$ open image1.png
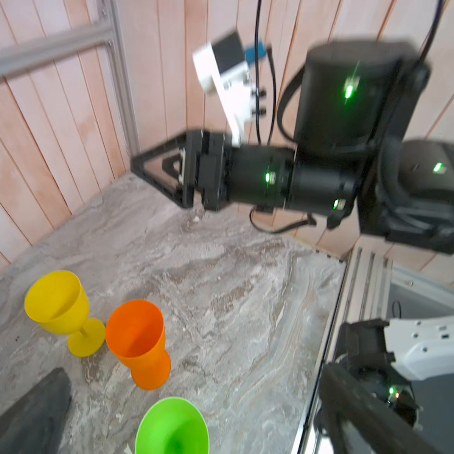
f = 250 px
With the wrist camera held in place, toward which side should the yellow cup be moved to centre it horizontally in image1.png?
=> Right
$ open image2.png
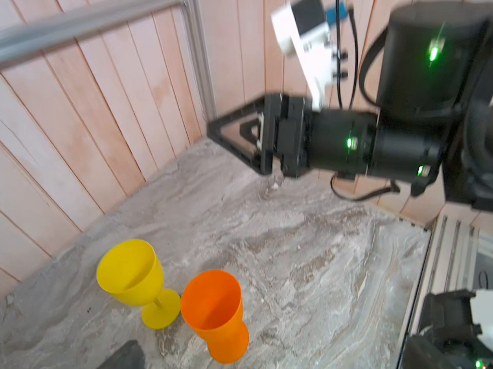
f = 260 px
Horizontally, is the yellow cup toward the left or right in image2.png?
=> Left
